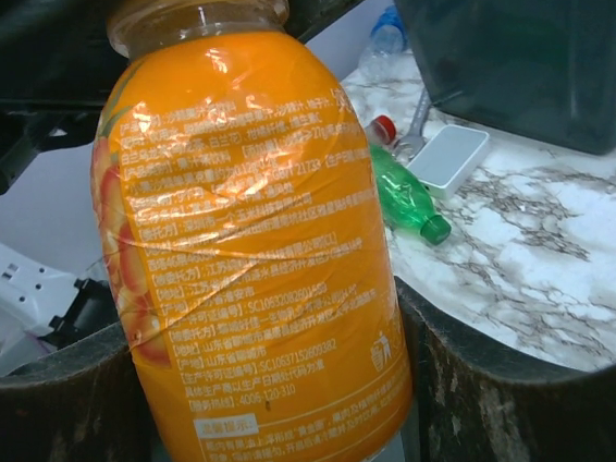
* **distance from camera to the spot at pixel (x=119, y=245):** 78 mm.
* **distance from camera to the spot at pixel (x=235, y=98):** 78 mm.
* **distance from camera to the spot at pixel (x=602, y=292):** 377 mm.
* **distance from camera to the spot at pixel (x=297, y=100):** 81 mm.
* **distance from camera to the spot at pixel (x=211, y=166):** 76 mm.
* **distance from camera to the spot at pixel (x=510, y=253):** 439 mm.
